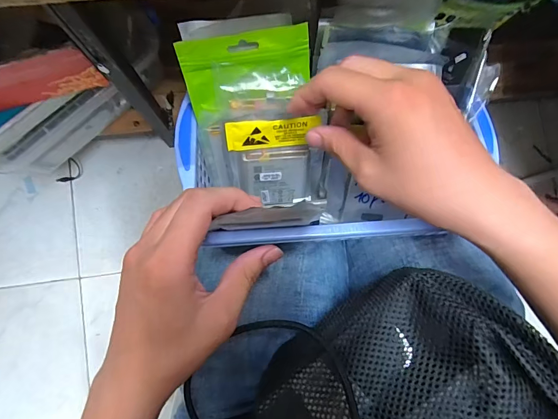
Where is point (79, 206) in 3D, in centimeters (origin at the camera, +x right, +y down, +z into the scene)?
(-47.9, -0.7, 88.8)

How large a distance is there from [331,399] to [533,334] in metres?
0.135

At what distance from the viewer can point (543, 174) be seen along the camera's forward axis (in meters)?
1.012

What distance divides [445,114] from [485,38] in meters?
0.166

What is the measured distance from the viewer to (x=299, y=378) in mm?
271

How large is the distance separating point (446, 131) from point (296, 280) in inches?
7.46

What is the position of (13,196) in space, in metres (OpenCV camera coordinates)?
(-0.635, -0.030, 0.882)

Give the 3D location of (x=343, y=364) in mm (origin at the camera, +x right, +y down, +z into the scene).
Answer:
(45, 110, 261)

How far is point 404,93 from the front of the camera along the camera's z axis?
208 mm

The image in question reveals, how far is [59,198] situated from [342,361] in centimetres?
85.8

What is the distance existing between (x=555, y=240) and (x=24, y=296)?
3.348 ft

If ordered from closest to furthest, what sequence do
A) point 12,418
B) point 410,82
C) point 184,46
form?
point 410,82
point 184,46
point 12,418

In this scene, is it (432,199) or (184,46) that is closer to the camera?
(432,199)

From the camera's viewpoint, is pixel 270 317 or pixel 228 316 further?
pixel 270 317

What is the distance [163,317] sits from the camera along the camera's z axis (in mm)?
211

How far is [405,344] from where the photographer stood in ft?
0.834

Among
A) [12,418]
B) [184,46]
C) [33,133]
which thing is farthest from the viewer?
[12,418]

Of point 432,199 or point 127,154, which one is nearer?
point 432,199

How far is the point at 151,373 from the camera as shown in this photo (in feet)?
0.708

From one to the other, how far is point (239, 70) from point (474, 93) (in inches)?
8.21

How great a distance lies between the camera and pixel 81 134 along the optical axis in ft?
2.277

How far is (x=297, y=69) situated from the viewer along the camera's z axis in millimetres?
292

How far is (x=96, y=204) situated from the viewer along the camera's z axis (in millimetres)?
887
